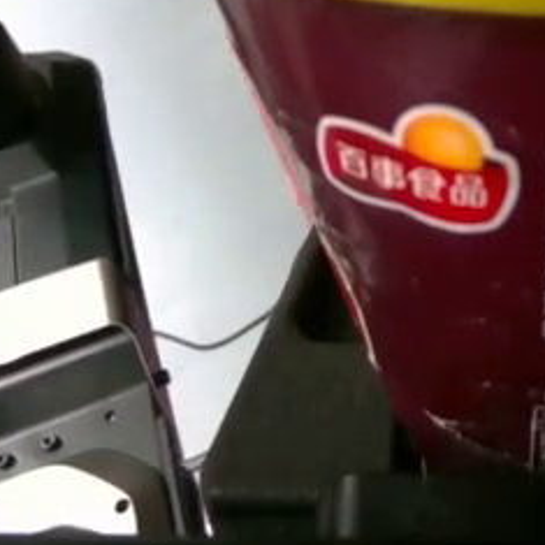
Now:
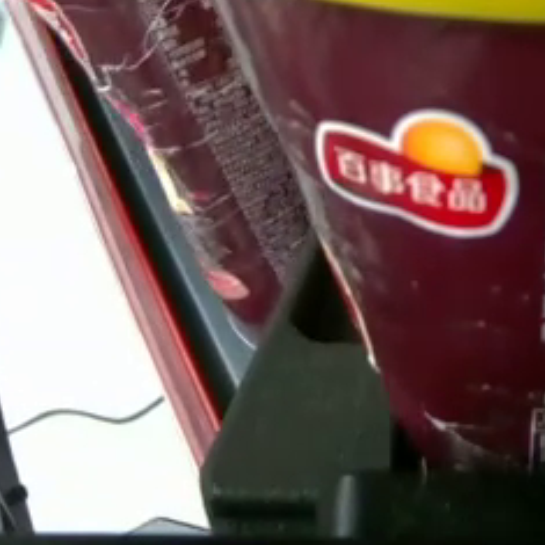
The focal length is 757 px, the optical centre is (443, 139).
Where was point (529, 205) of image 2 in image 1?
on the gripper
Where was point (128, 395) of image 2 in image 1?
[214, 323]
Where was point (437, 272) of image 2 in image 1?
on the gripper
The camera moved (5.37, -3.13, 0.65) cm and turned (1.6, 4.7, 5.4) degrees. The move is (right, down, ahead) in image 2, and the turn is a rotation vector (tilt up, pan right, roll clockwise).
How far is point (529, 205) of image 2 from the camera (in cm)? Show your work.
Same point in image 1: it moves with the camera, so can't triangulate
Depth ≈ 5.2 cm
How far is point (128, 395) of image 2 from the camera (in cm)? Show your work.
Same point in image 1: (214, 323)
Lens distortion: small
Corrected for the turn = (214, 323) rotated by (-1.6, -4.7, -5.4) degrees = (163, 376)
Parallax in x = 163 - 128 = 35 px
Pixels from centre = 163 - 443 = -280 px
Depth = (focal length * move right - pixels from centre * move ahead) / parallax = (757 * 5.37 - (-280) * 0.65) / 35 = (4065.09 - (-182)) / 35 = 4247.09 / 35 = 121.3 cm
